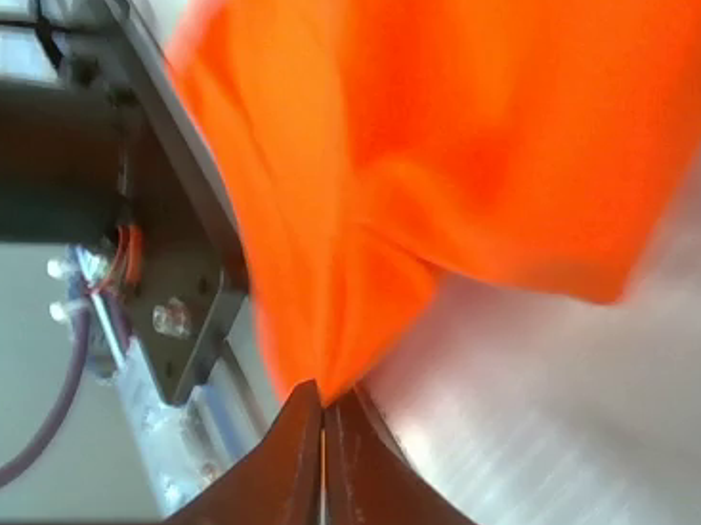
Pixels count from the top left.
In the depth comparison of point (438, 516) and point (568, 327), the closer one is point (438, 516).
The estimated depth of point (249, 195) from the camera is 21.7 cm.
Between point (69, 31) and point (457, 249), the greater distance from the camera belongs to point (69, 31).
